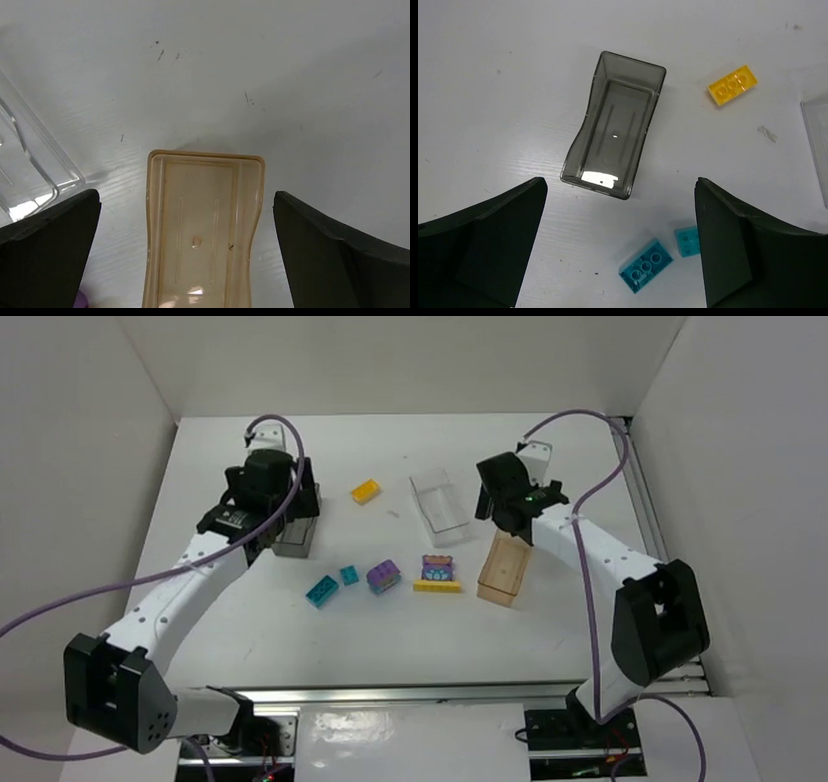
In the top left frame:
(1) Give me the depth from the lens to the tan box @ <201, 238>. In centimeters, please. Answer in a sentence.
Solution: From the viewpoint of this photo, the tan box @ <201, 238> is 27.1cm away.
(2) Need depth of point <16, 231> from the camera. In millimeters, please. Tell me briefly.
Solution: The depth of point <16, 231> is 90mm.
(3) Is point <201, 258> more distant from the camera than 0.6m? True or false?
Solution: false
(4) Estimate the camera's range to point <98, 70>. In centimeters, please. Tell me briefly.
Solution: The distance from the camera to point <98, 70> is 26.4cm.
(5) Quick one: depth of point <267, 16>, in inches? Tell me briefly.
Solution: From the viewpoint of this photo, point <267, 16> is 10.7in away.
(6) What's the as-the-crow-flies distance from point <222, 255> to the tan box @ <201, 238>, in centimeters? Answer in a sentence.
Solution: The tan box @ <201, 238> lies at a distance from point <222, 255> of about 2.4cm.
